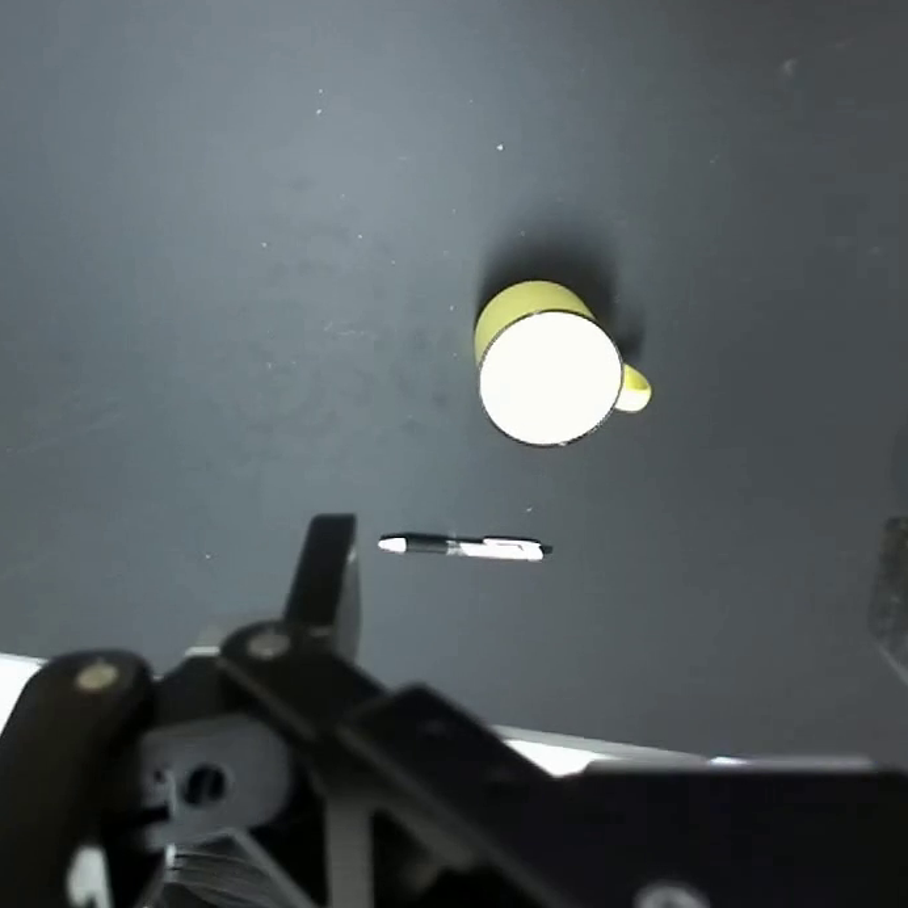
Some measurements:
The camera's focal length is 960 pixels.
the cup width estimate:
9.2 cm.
nearest to cam (the black-and-white pen|the cup):
The cup.
